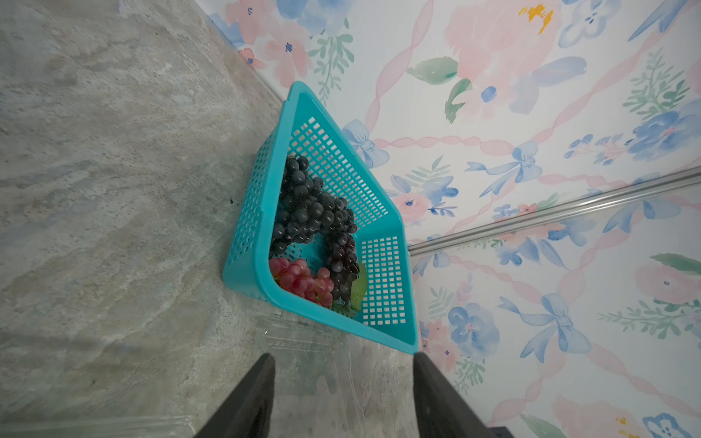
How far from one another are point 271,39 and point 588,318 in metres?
0.92

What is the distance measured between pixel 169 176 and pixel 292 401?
273 millimetres

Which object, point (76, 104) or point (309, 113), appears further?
point (309, 113)

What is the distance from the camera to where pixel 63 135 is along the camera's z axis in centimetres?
18.4

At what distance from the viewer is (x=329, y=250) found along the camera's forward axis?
39.4 cm

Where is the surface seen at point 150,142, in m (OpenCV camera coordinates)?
(-0.186, -0.073, 0.235)

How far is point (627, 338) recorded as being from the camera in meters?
0.57

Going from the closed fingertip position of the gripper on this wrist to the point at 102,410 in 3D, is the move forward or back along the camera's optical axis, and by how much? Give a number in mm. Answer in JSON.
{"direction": "forward", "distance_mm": 69}

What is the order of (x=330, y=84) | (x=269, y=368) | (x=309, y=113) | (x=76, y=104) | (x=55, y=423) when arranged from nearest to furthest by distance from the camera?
(x=269, y=368) < (x=55, y=423) < (x=76, y=104) < (x=309, y=113) < (x=330, y=84)

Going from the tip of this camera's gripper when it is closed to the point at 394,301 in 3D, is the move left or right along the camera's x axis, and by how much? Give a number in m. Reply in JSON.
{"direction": "right", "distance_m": 0.090}

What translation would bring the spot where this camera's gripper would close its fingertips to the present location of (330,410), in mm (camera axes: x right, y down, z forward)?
(-21, 194, 248)

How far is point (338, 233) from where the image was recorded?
1.354ft

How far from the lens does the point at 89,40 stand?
21.5 cm

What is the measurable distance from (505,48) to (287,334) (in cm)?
53.9

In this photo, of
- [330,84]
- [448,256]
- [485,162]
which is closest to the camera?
[330,84]

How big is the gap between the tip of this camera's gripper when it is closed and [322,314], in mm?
128

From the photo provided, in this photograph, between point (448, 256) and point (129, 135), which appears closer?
point (129, 135)

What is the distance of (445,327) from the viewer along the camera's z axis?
2.563 feet

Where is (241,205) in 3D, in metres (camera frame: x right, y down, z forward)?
(-0.130, -0.021, 0.305)

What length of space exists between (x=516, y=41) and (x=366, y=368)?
0.58 m

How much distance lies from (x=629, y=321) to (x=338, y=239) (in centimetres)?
73.8

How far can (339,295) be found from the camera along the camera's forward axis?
36.3 centimetres

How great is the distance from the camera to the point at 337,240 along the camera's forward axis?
1.308ft

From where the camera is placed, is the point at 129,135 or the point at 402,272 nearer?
the point at 129,135

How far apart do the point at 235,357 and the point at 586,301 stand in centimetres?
83.7

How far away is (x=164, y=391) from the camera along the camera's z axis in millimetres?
195

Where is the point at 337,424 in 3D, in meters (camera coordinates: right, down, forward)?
(-0.011, 0.267, 0.348)
